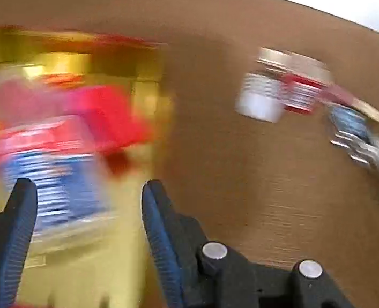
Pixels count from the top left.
Please determine how far apart the white cup at (257, 98) and the gold-lined red box at (76, 282) are. 22.2cm.
Please determine how far apart the spot at (190, 256) and the spot at (295, 236) are. 20.1cm.
Please determine how far apart the spot at (197, 21) and the spot at (139, 153) are. 23.2cm.
Please determine how far apart the spot at (3, 293) and the spot at (359, 81) are. 48.4cm.
From the camera's point of view, is the gold-lined red box at (76, 282) more than 30cm away? No.
What distance is the white cup at (257, 98) from the camera at? 30.8cm.
How far is the spot at (139, 153) from where the picture was taken? 26.8cm.
Depth order question: does the spot at (359, 81) come after the spot at (3, 293) going away from the camera? Yes.
